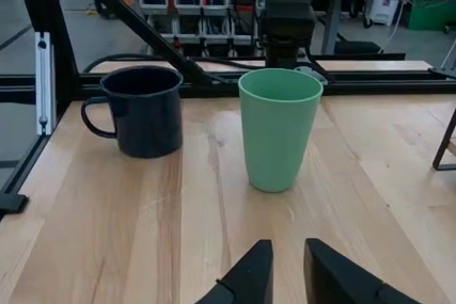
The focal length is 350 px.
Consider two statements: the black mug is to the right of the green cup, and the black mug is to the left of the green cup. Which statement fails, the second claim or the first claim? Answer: The first claim.
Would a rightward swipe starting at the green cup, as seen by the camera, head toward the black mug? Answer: No.
